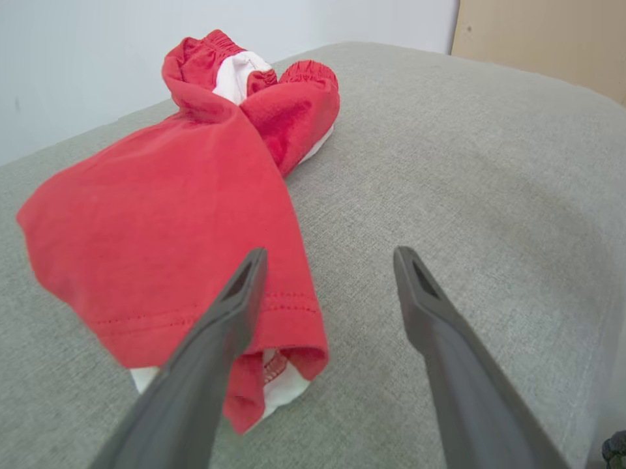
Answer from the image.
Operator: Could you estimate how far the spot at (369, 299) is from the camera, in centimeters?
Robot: 15.8
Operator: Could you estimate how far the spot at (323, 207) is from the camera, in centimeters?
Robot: 20.3
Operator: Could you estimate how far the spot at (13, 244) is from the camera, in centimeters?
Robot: 18.5
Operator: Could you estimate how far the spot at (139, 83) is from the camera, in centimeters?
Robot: 52.3
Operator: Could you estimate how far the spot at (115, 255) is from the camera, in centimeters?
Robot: 12.2
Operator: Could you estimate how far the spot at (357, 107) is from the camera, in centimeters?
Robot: 31.4
